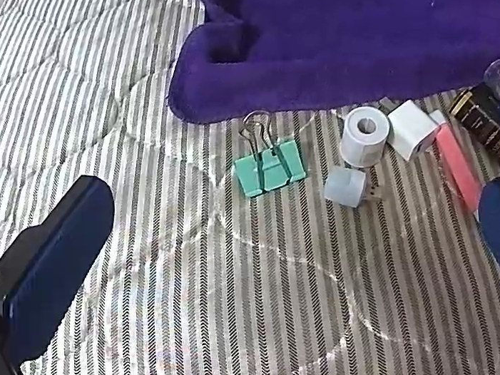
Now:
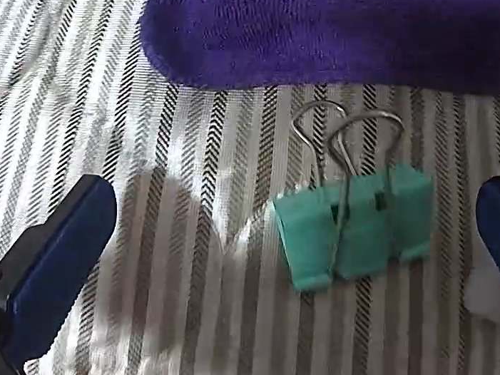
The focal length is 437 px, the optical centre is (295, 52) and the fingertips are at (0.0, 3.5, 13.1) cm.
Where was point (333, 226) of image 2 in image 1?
[258, 165]
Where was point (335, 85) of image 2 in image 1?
[258, 113]
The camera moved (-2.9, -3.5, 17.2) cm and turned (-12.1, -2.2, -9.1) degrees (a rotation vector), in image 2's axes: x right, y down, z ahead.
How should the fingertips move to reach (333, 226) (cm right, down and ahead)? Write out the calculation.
In image 1: (258, 165)
Lens distortion: significant, but it mostly cancels in the depth
With the camera's turn undone = (258, 165) rotated by (12.1, 2.2, 9.1) degrees = (266, 65)
Disparity in y = 65 - 226 = -161 px
Pixels from centre = 65 - 52 = 13 px
Depth = (focal length × move down - pixels from centre × move ahead) / disparity = (437 × (-3.5) - 13 × 17.2) / (-161) = (-1529.5 - 223.6) / (-161) = -1753.1 / (-161) = 10.9 cm
Right of the camera ≈ 1.0 cm
Down from the camera ≈ 4.6 cm
Offset = (right, down, depth) - fingertips = (1.0, 4.6, 10.9) - (0.0, 3.5, 13.1) = (1.0, 1.1, -2.2) cm
Between the fingers? yes
